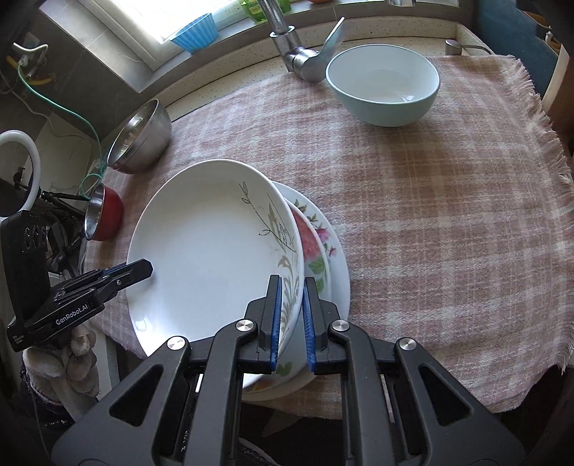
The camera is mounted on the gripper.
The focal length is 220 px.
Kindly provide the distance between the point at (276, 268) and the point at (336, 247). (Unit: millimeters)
45 millimeters
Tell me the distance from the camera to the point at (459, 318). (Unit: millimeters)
130 millimeters
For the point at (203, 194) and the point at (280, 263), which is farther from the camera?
the point at (203, 194)
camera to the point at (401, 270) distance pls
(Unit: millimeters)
162 millimeters
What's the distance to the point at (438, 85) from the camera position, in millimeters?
127 millimeters
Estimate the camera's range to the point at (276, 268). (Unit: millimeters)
146 millimeters
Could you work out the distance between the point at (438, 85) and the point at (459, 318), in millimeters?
198 millimeters
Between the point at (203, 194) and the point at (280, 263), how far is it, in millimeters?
92 millimeters
